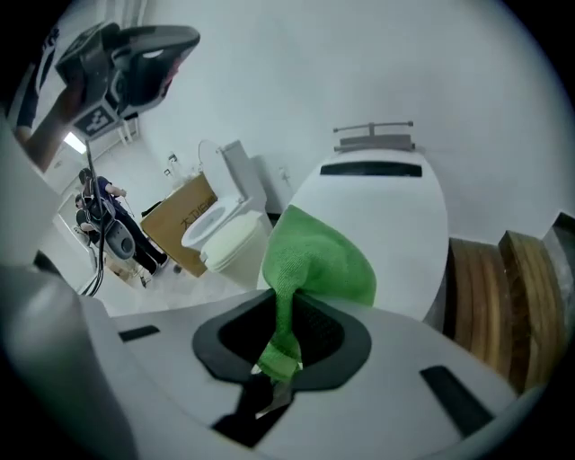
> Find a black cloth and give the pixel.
There isn't a black cloth in this view.
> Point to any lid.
x=394, y=207
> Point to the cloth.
x=320, y=255
